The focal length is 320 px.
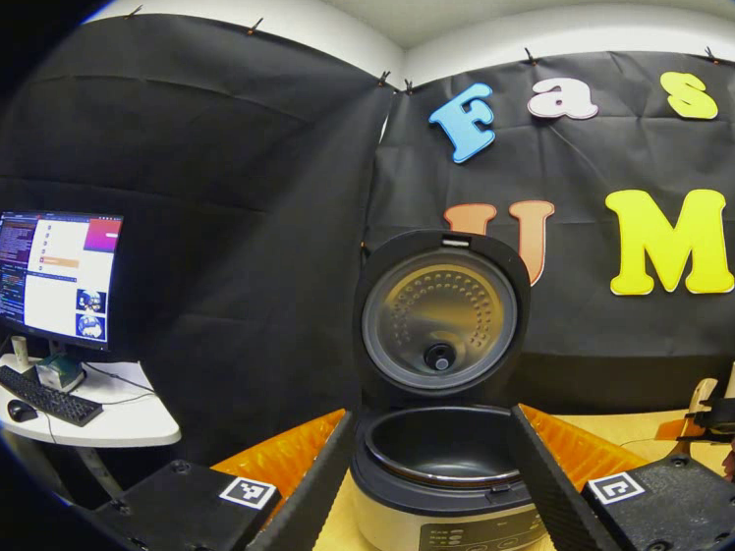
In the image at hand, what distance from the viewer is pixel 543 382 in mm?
611

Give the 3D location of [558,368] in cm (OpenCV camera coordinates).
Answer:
(43.1, 25.0, 58.8)

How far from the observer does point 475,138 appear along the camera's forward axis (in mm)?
854

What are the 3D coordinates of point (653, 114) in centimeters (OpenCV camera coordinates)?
(71.0, -50.9, 44.3)

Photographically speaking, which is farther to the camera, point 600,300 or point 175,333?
point 175,333

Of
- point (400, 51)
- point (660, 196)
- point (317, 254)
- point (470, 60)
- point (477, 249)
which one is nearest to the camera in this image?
point (477, 249)

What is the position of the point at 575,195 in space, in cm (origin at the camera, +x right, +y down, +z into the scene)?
(50.2, -23.3, 62.1)

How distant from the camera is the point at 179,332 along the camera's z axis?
28.55 inches

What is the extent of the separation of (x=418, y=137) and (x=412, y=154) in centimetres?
9.1

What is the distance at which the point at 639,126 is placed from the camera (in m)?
0.482

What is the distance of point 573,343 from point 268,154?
3.277 feet

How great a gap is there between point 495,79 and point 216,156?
3.105 ft

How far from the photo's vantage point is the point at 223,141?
2.427ft

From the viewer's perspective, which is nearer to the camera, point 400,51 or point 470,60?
point 470,60

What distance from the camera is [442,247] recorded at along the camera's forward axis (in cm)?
32.4

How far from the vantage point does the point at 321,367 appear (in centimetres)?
89.5

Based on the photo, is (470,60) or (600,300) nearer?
(600,300)

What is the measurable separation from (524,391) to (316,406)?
1.973 ft

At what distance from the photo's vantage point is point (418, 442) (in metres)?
0.321

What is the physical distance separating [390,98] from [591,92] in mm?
786

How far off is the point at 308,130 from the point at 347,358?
828 millimetres

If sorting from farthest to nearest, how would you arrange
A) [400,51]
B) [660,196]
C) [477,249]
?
[400,51] > [660,196] > [477,249]

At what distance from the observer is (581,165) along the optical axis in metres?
0.611
